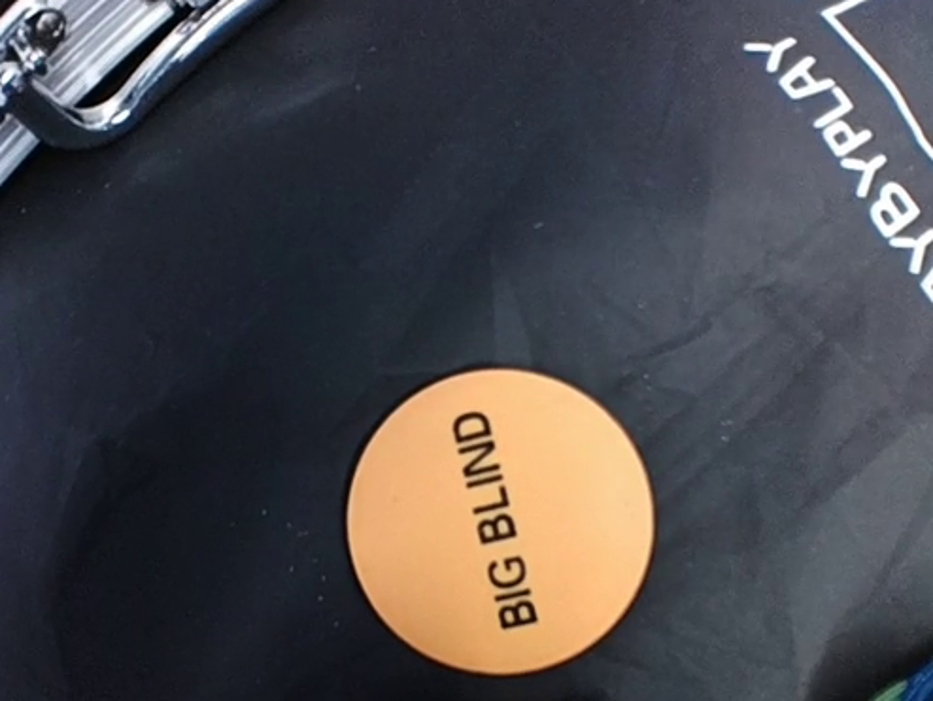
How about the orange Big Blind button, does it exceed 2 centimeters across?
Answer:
yes
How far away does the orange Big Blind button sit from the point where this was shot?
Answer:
about 10 centimeters
